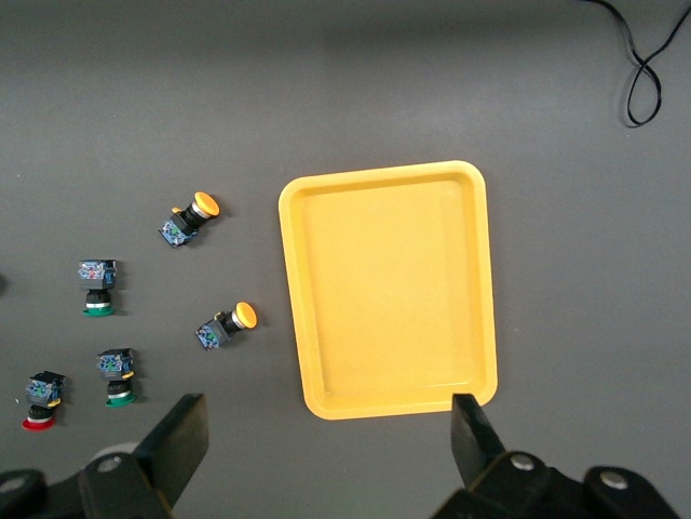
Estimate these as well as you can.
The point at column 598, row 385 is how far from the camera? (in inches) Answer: Close to 23.1 in.
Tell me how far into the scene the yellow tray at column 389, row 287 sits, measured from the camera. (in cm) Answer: 57.9 cm or so.
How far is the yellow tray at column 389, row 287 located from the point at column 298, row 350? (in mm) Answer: About 152 mm apart.
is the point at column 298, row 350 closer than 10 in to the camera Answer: No.
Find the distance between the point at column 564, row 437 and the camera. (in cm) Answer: It's about 60.0 cm away.
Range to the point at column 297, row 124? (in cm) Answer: Estimated at 55.6 cm.
